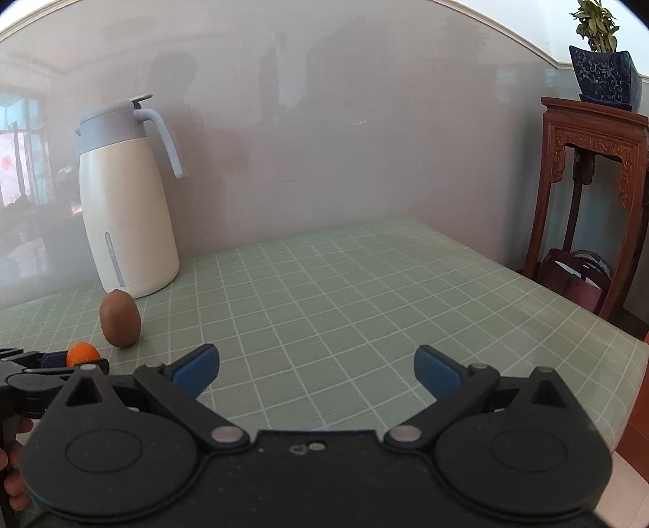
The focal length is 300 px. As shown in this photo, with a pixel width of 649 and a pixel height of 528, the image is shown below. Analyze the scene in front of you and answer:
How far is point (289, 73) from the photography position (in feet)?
1.401

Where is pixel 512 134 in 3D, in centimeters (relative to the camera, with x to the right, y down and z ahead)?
(55.7, -40.2, 66.2)

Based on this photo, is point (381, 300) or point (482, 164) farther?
point (482, 164)

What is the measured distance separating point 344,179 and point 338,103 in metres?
0.145

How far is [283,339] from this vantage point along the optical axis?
28.5 centimetres

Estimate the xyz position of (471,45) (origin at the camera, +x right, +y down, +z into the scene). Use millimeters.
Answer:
(382, -568, 509)

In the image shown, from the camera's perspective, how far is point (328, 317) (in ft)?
1.029

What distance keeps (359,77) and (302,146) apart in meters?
0.177

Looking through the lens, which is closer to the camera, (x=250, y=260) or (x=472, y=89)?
(x=250, y=260)

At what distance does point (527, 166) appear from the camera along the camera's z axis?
735 millimetres

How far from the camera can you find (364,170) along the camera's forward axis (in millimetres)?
549

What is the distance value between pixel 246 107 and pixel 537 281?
82.6 cm

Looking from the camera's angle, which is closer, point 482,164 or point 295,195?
point 295,195

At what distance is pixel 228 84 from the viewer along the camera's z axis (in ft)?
1.313

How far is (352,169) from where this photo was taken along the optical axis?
21.22 inches

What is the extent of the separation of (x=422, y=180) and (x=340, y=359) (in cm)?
49.3

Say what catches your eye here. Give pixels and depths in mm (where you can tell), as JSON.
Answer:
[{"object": "blue planter", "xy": [604, 77]}, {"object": "desk", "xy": [365, 284], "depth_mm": 369}]

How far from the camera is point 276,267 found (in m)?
0.422
